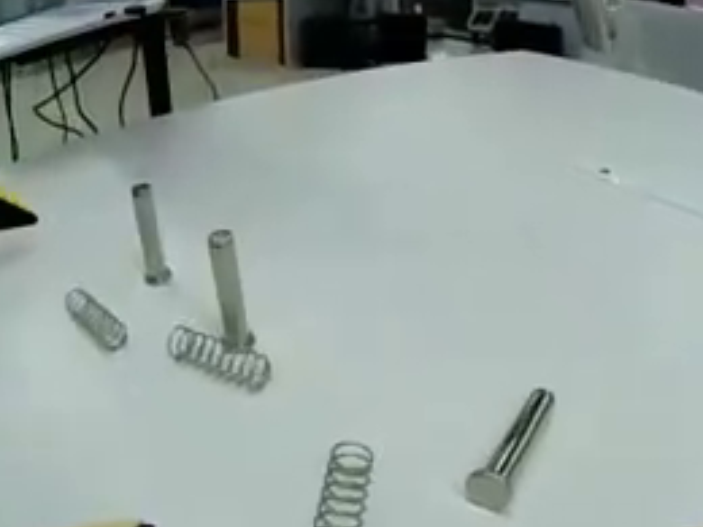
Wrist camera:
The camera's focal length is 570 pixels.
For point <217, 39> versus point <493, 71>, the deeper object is point <217, 39>.
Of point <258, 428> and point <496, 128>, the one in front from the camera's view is point <258, 428>.
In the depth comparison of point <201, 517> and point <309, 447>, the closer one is point <201, 517>.
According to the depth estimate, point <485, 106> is 26.4 inches from the camera.
